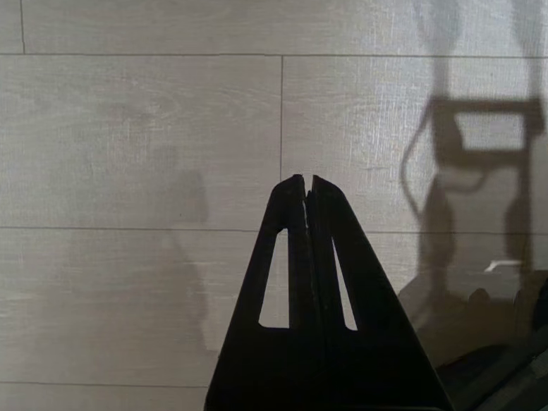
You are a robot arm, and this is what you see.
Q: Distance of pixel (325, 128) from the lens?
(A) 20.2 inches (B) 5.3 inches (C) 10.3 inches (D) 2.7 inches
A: (A)
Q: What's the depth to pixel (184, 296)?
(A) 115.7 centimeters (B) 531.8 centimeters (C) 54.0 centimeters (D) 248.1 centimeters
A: (C)
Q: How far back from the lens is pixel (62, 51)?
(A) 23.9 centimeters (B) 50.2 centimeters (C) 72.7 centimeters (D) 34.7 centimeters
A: (B)
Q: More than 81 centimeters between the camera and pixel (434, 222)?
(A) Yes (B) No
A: (B)
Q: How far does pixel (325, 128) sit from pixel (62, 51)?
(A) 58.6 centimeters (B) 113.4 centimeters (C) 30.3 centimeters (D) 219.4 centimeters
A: (C)
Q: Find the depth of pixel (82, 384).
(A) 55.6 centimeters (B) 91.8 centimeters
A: (A)
